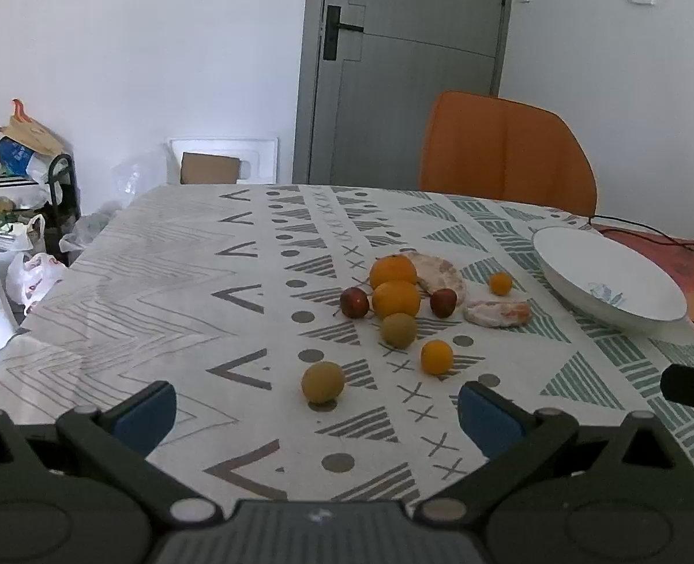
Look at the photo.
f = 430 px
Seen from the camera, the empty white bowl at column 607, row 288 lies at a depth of 0.453 meters.
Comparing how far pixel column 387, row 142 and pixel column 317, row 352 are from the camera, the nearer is pixel column 317, row 352.
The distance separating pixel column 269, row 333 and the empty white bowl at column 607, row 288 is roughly 0.399 meters.
